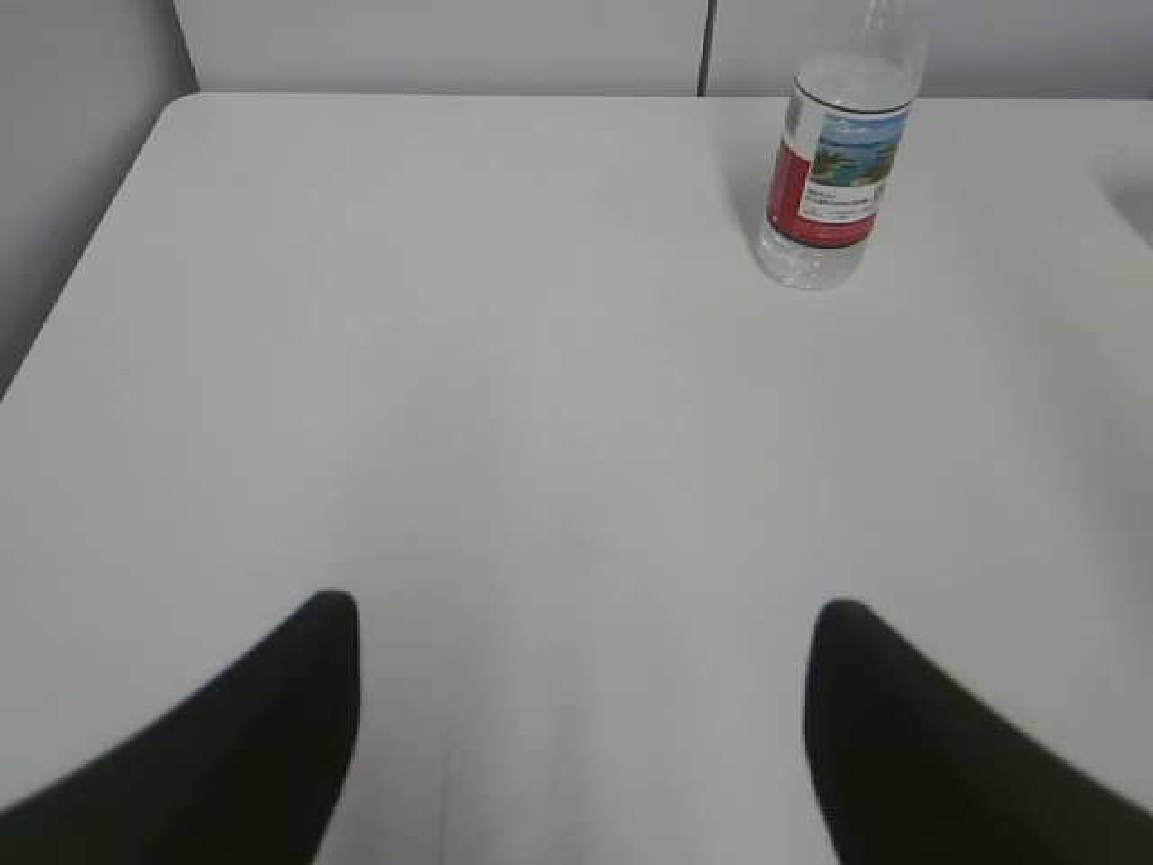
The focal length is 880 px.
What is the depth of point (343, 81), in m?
0.72
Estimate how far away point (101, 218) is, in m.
0.65
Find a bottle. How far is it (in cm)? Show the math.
Pixel: (854, 94)
Edge pixels: (787, 121), (894, 157)
Size in the image = sqrt((894 - 787)**2 + (157 - 121)**2) = 113 px
True size ~ 6.4 cm
Distance from the camera = focal length * true size / size in the image = 880 * 6.4 / 113 = 49.8 cm
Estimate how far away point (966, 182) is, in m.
0.64
